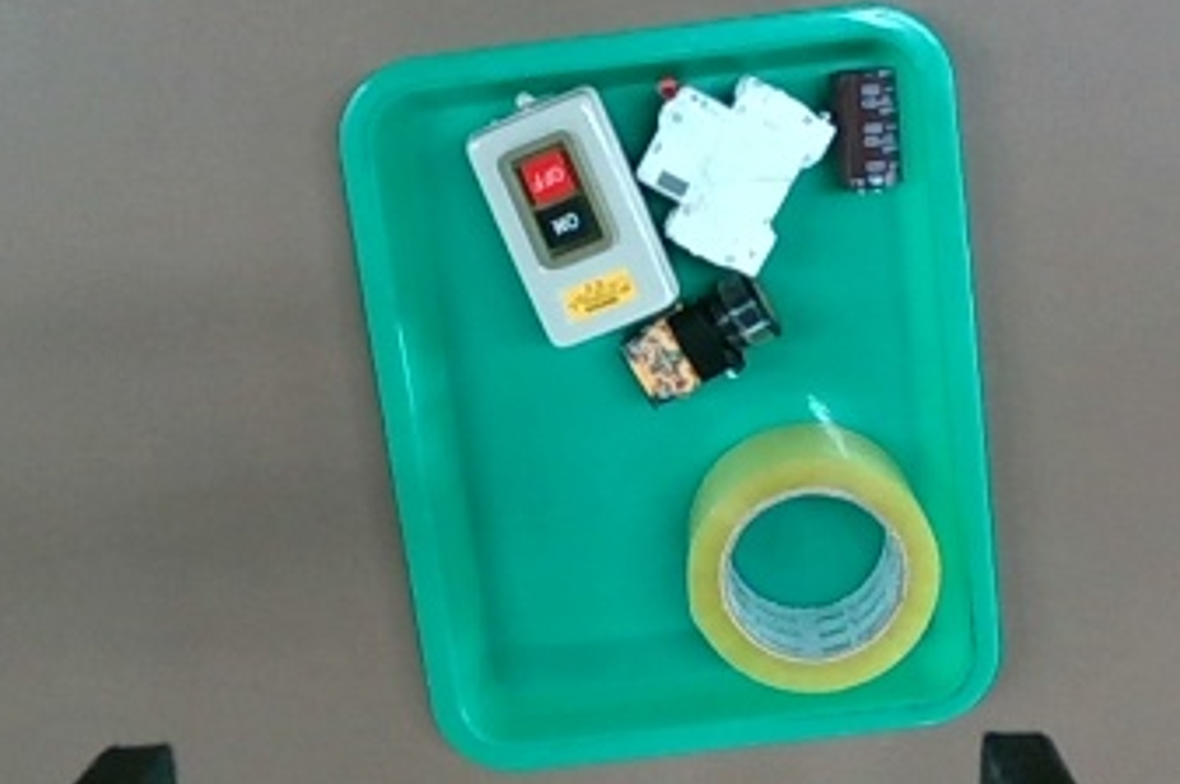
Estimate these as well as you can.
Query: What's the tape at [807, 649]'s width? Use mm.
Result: 107mm
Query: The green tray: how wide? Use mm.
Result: 262mm
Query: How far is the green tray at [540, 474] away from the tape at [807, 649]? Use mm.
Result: 145mm
